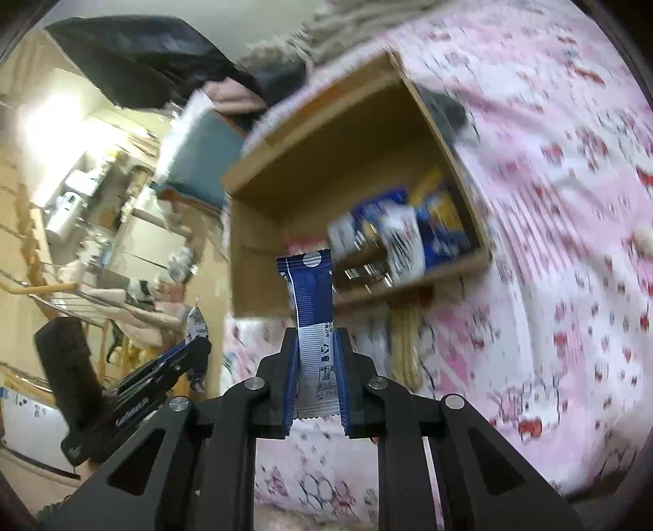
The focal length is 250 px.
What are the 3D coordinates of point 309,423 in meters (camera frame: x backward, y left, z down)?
(-0.273, 0.009, 0.188)

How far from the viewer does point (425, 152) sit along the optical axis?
258 mm

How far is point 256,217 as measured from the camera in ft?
1.223

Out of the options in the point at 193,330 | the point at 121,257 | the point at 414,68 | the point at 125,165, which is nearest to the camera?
the point at 193,330

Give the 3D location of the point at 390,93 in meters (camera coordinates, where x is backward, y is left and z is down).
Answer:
(-0.195, -0.074, -0.177)

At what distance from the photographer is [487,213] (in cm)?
21.7

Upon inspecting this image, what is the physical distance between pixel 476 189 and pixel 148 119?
12.464ft

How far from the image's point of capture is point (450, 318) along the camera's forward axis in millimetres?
218

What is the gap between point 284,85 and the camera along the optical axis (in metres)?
0.753

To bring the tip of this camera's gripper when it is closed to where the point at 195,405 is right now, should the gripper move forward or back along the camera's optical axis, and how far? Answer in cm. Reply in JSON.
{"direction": "back", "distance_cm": 5.9}

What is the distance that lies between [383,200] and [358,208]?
0.129 ft

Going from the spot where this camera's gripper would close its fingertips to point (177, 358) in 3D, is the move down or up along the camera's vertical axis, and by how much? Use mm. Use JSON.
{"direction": "down", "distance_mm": 37}

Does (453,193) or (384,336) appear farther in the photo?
(384,336)

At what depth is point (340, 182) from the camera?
0.341 meters

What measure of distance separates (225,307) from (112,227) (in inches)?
84.10

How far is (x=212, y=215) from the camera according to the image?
26.44 inches

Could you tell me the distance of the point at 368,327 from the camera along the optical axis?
0.914 ft

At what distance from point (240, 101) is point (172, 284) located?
1.941 meters

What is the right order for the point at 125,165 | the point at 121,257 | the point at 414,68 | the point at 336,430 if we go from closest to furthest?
the point at 336,430, the point at 414,68, the point at 121,257, the point at 125,165

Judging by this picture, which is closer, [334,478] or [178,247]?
[334,478]

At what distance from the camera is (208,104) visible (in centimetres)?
76.9

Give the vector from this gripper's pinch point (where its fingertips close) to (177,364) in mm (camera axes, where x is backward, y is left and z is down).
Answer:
(-49, 118, 42)

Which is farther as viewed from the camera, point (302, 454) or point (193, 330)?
point (302, 454)

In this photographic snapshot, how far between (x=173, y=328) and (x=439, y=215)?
1.717m

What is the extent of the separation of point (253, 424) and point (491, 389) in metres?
0.205

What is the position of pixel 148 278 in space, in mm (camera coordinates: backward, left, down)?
(-2158, 1715, 65)

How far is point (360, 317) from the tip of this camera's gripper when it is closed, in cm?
17.1
